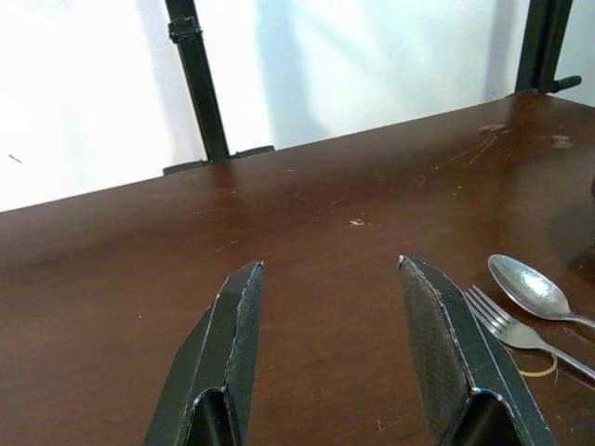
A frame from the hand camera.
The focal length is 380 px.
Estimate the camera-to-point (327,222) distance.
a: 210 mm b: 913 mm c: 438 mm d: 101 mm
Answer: c: 438 mm
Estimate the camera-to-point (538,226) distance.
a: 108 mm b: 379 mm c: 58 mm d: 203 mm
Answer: b: 379 mm
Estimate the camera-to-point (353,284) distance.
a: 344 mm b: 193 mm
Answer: a: 344 mm
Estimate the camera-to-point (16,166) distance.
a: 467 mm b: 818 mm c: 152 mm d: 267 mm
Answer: b: 818 mm
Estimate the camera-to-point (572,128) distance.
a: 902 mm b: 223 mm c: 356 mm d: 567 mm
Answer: d: 567 mm
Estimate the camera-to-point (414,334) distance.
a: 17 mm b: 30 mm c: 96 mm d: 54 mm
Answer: c: 96 mm
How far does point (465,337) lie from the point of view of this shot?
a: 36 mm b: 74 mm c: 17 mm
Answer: b: 74 mm
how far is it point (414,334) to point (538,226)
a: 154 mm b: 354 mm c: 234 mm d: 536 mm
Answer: b: 354 mm
